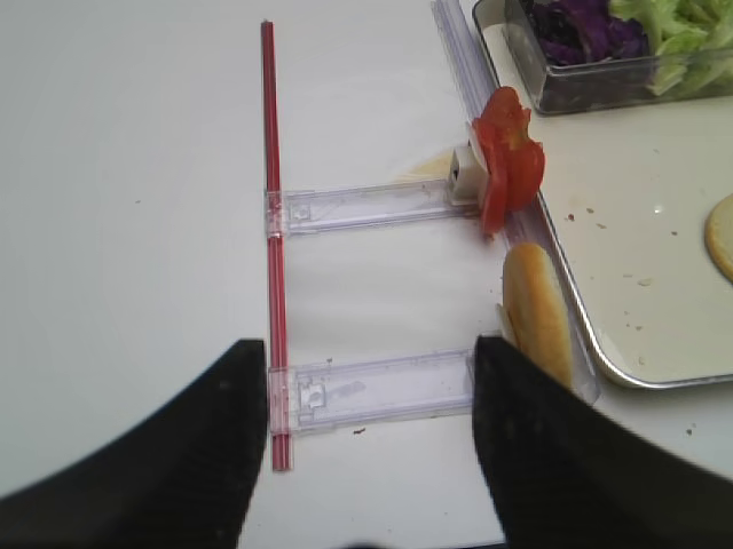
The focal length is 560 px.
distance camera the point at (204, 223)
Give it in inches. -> roughly 15.9 in
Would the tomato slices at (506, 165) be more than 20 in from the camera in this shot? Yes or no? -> no
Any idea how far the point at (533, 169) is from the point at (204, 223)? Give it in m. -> roughly 0.229 m
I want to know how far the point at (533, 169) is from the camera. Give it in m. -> roughly 0.353 m
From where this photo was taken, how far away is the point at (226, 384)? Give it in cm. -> roughly 9.4 cm
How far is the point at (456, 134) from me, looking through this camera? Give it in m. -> roughly 0.446 m
